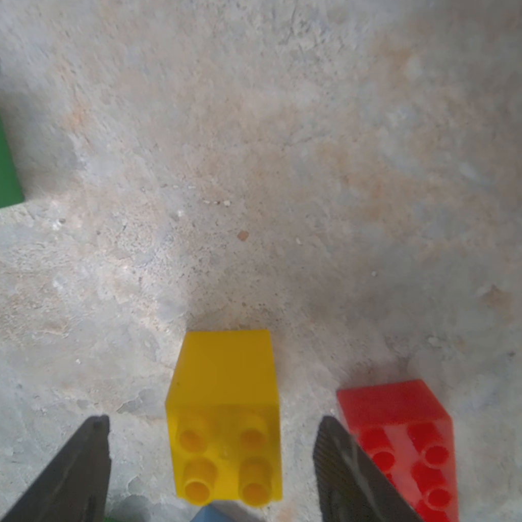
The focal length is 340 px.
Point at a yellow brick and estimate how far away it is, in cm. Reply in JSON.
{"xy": [224, 415], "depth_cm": 9.3}
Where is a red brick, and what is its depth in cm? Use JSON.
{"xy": [400, 440], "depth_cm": 11.4}
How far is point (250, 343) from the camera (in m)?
0.120
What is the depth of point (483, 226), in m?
0.113
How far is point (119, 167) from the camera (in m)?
0.121
